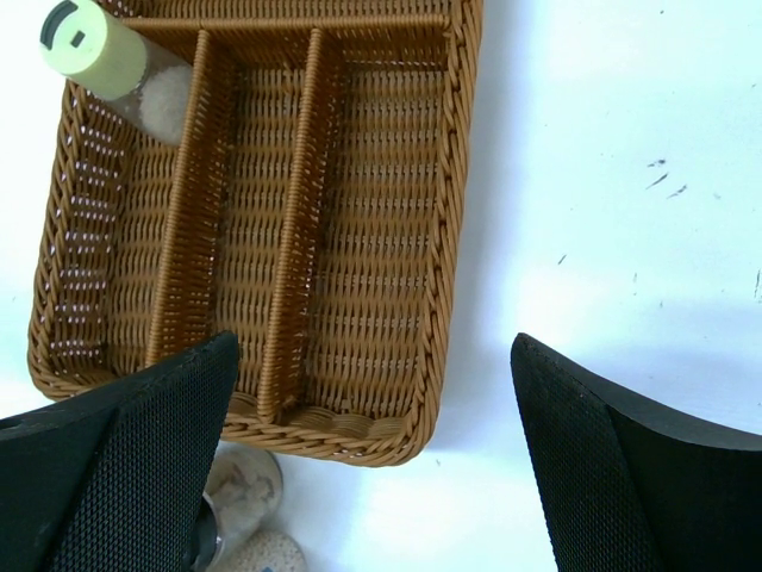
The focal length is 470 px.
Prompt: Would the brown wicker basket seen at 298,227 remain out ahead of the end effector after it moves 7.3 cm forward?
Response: Yes

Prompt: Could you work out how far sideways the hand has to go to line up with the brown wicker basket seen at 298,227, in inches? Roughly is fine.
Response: That's 2 in to the left.

